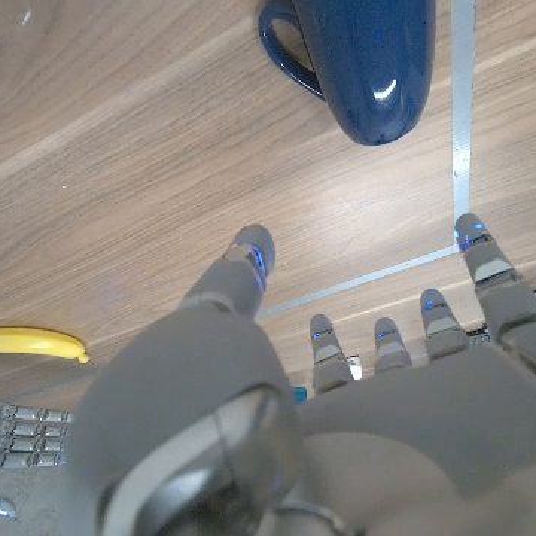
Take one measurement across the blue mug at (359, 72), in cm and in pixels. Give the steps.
Physical size ≈ 11.1 cm
Endpoints: (285, 72), (431, 72)
Apparent size = 431 - 285 = 146 px
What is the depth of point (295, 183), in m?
0.367
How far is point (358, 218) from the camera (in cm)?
41.9
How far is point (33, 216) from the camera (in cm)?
36.3
